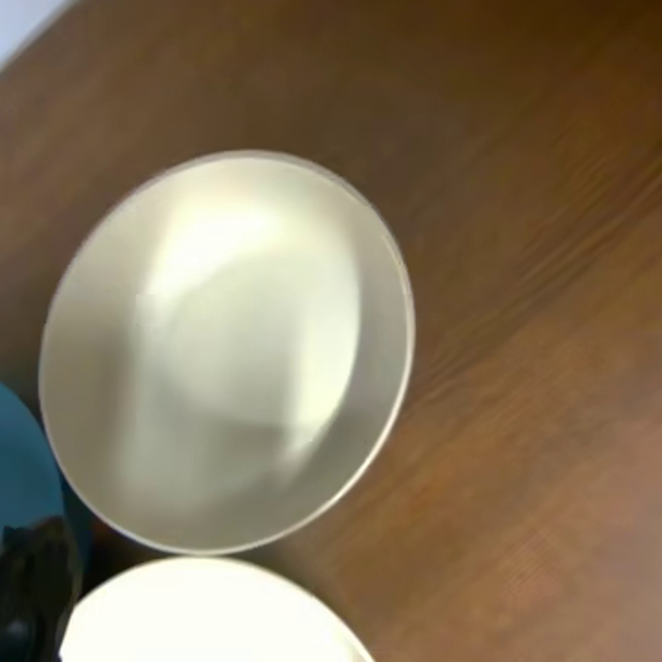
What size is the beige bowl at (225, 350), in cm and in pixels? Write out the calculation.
True span: about 19.9 cm
Edge pixels: (227, 153), (227, 552)
Span in the image = 552 - 153 = 399 px
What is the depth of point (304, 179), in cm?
30.5
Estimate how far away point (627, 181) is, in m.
0.304
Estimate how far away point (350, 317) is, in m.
0.325
